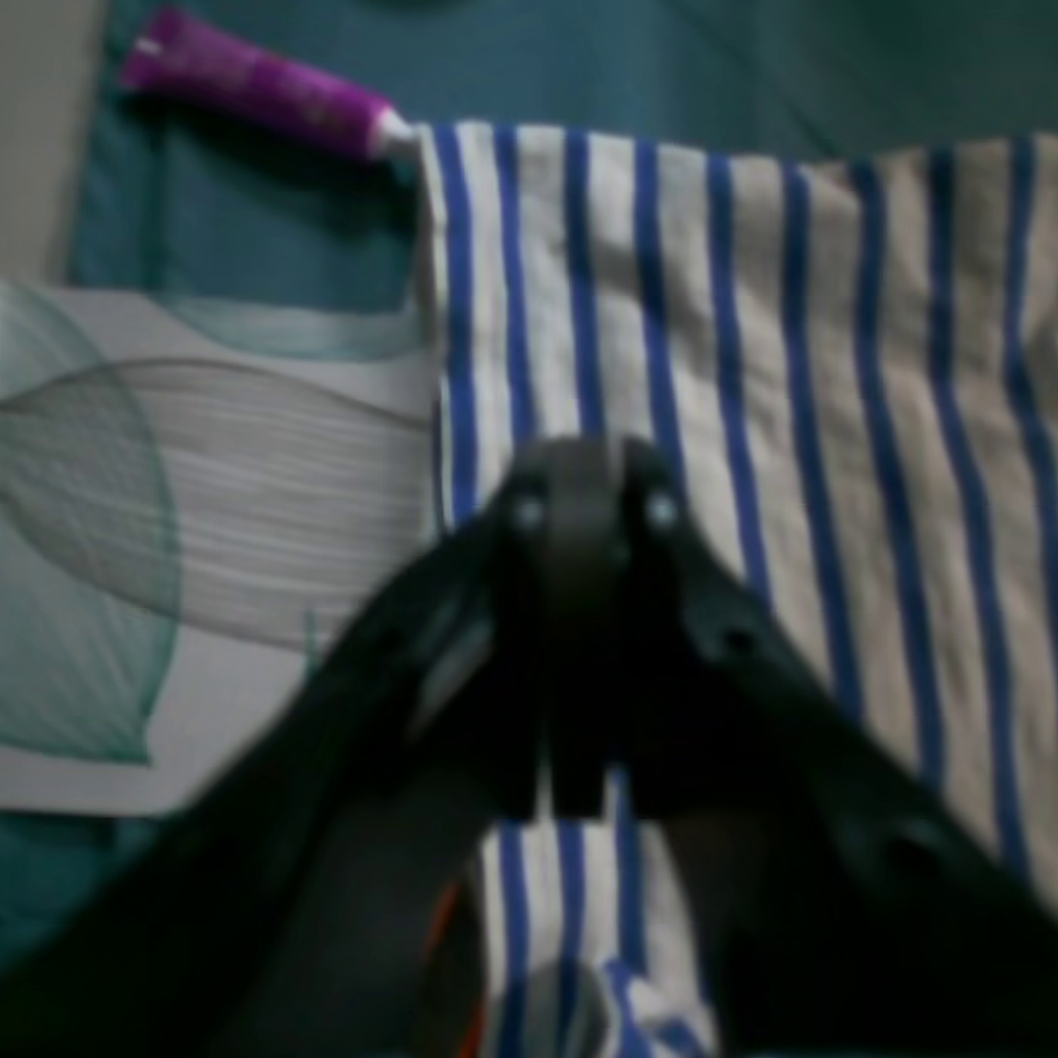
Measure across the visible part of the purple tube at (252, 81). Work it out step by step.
Physical span ~ 7.4 cm
Endpoints: (135, 44), (405, 129)
Span in pixels = sqrt((405 - 135)**2 + (129 - 44)**2) = 283 px
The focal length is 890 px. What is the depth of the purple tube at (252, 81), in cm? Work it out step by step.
Distance from the camera = focal length * physical span / span in pixels = 890 * 7.4 / 283 = 23.3 cm
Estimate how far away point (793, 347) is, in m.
0.214
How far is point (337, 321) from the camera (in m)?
0.217
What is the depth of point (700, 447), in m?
0.209
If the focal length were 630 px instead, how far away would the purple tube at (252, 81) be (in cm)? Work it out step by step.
Distance from the camera = focal length * physical span / span in pixels = 630 * 7.4 / 283 = 16.5 cm
